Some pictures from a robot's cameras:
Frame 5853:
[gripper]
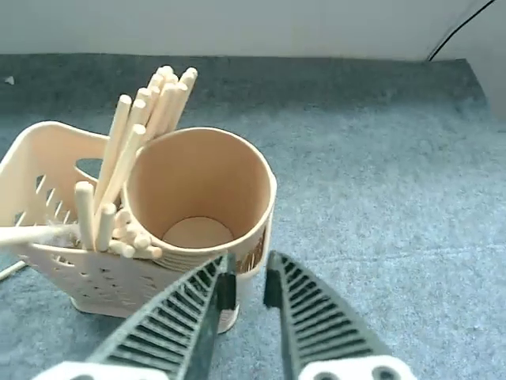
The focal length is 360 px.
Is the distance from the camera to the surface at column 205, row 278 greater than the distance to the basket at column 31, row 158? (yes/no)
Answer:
no
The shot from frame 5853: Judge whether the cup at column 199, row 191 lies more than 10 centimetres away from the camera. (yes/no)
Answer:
yes
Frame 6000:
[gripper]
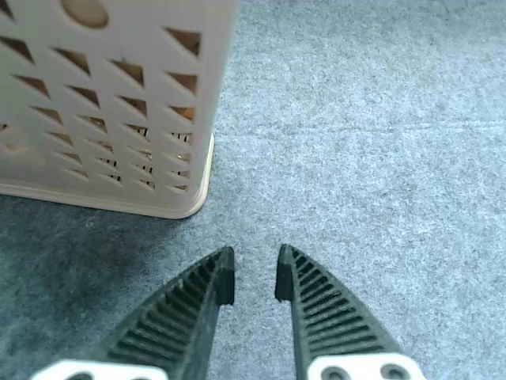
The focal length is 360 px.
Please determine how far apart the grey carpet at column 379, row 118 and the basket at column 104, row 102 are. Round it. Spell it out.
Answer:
twenty-two centimetres
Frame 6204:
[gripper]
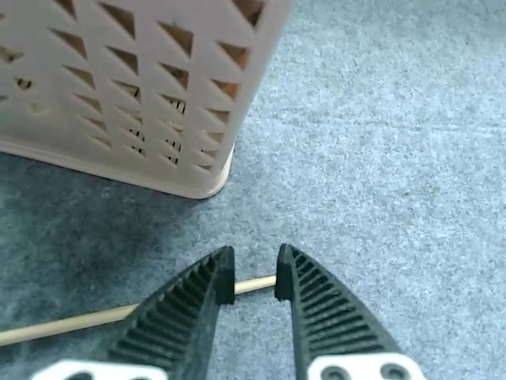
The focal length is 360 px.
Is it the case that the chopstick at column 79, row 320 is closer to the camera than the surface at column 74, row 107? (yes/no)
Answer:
no
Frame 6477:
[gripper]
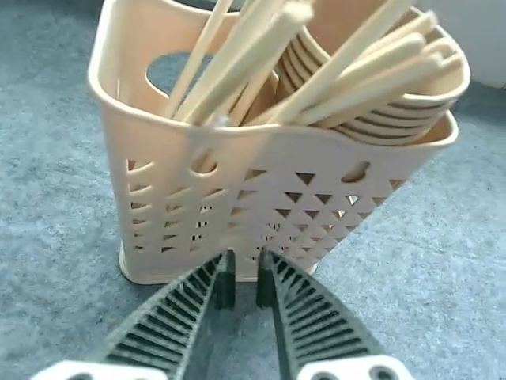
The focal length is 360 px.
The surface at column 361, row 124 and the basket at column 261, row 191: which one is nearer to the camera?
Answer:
the surface at column 361, row 124
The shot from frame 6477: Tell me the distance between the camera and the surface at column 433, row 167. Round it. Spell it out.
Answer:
thirty-six centimetres
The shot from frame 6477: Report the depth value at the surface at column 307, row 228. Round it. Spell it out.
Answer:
twenty centimetres
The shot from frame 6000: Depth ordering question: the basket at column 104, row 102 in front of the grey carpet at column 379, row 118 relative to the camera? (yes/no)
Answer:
yes
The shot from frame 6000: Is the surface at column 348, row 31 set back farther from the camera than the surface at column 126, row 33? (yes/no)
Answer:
yes
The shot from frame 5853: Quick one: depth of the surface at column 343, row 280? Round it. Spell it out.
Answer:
thirty-five centimetres
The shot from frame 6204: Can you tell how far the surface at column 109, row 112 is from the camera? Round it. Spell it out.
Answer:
thirteen centimetres
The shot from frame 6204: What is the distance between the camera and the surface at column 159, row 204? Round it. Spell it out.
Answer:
twenty centimetres
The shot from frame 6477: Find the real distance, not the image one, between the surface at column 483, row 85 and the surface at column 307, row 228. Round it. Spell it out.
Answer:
forty-two centimetres
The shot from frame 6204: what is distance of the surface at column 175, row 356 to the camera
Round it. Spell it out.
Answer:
eight centimetres
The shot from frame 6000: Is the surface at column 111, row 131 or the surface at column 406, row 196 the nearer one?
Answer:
the surface at column 111, row 131
